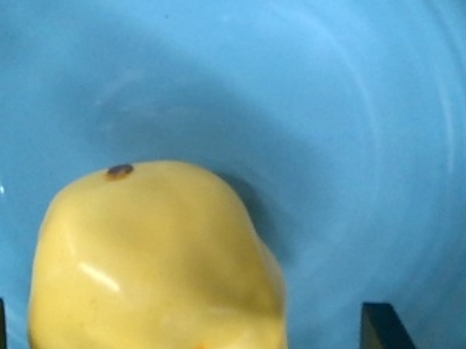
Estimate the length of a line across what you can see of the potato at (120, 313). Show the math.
Real size ≈ 6.1 cm
Endpoints: (30, 313), (285, 313)
Size in the image = 285 − 30 = 255 px
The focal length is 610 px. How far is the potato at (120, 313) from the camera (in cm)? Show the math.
Distance = focal length × real size / size in the image = 610 × 6.1 / 255 = 14.6 cm
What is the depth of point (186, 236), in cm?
14.1
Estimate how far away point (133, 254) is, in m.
0.137
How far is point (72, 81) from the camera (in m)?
0.176
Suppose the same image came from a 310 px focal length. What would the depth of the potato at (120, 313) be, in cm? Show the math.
Distance = focal length × real size / size in the image = 310 × 6.1 / 255 = 7.4 cm
